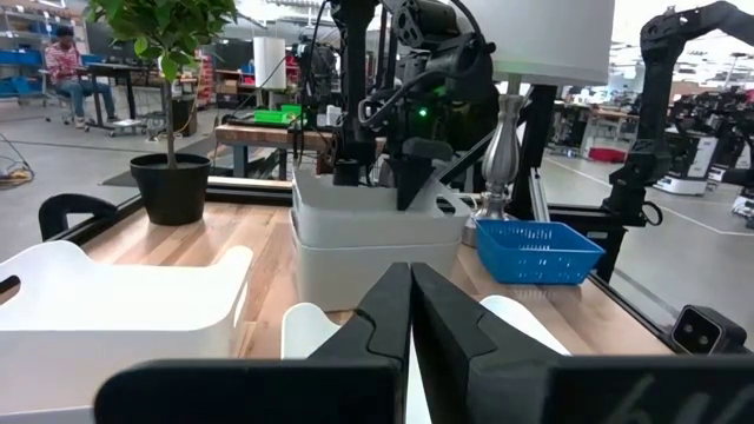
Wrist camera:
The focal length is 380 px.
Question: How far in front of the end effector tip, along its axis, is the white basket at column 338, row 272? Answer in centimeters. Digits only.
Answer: 27.3

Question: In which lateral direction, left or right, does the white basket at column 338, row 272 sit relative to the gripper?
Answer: left

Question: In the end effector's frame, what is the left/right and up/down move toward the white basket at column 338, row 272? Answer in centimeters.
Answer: 5.6 to the left; 14.6 down

